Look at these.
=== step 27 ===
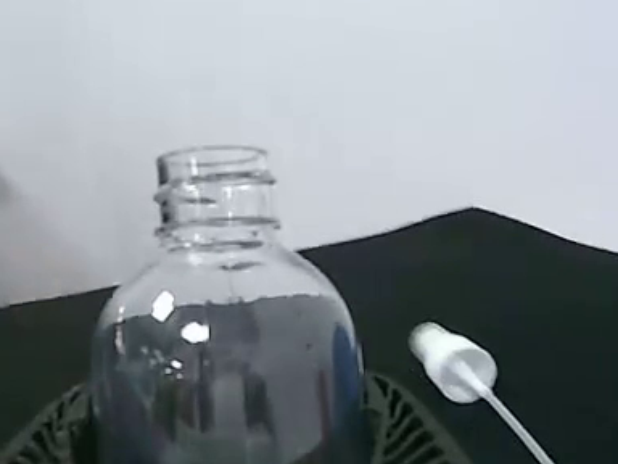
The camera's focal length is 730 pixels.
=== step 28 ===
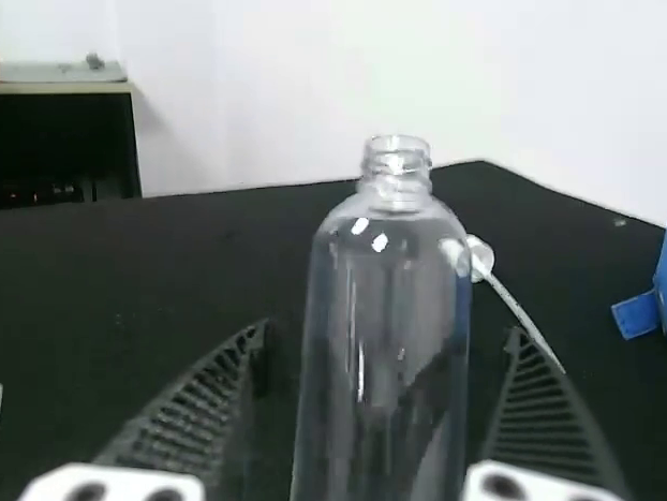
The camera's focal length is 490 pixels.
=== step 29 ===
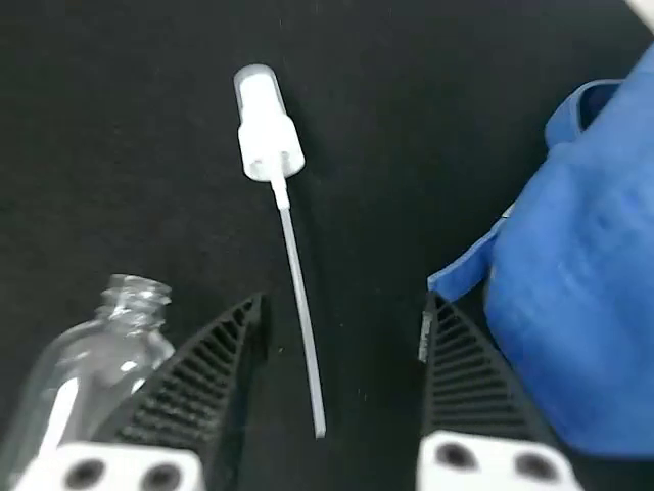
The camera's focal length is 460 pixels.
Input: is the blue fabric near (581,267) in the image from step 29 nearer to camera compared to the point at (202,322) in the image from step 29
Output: Yes.
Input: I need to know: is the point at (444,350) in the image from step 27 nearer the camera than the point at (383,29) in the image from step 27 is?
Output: Yes.
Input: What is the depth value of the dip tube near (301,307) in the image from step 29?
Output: The distance between the lens and the dip tube near (301,307) in the image from step 29 is 18.0 cm.
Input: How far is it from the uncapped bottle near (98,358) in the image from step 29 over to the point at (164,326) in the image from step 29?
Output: Going straight from the uncapped bottle near (98,358) in the image from step 29 to the point at (164,326) in the image from step 29 covers 2.3 cm.
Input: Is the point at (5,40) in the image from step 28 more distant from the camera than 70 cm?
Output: Yes.
